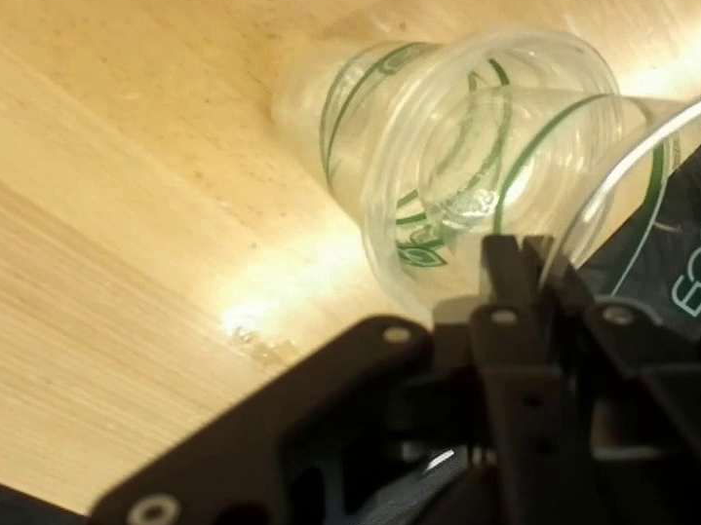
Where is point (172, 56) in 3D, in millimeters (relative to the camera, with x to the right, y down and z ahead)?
(-68, -80, 281)

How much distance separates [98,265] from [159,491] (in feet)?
0.78

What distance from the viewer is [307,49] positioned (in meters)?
0.29

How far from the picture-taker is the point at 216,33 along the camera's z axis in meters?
0.28

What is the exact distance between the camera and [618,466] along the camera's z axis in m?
0.09

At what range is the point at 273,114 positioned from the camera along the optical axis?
300 mm

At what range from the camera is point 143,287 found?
0.32 m

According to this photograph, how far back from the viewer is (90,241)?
305 millimetres

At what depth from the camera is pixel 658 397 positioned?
0.10 metres

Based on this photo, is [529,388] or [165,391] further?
[165,391]

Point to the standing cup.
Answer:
(344, 122)

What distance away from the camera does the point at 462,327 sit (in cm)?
13.2

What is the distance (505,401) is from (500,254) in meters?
0.07

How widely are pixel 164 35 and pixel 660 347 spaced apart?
8.88 inches

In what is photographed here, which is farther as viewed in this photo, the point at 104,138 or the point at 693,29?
the point at 693,29

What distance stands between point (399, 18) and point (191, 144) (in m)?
0.10

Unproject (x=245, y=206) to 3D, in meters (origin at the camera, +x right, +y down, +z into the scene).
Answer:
(-0.046, -0.025, 0.318)

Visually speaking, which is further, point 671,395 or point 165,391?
point 165,391
